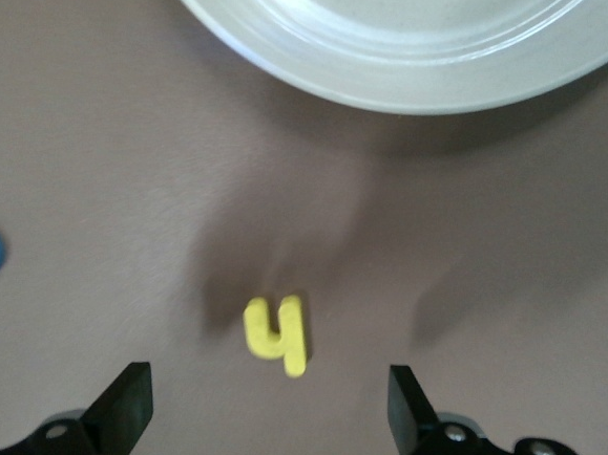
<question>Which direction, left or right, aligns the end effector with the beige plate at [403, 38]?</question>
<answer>Right</answer>
